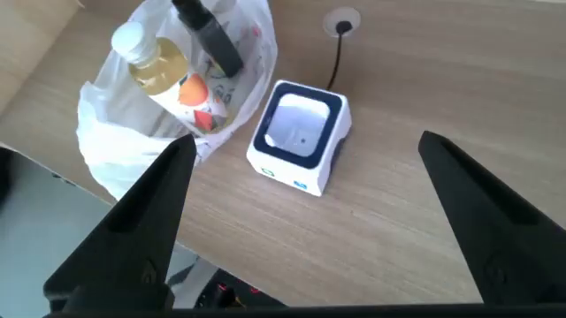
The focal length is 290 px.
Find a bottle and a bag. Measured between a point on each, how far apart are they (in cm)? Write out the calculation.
Bottle: pixel (162, 71), depth ≈ 32.9 cm
Bag: pixel (122, 140), depth ≈ 35.1 cm
Offset across the image ≈ 9.6 cm
Depth offset = 35.1 - 32.9 = 2.2 cm
Straight-line distance = √(offset across the image² + depth offset²) = √(9.6² + 2.2²) = 9.8 cm
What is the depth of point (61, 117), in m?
0.52
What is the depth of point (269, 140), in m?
0.34
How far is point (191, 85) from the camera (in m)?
0.36
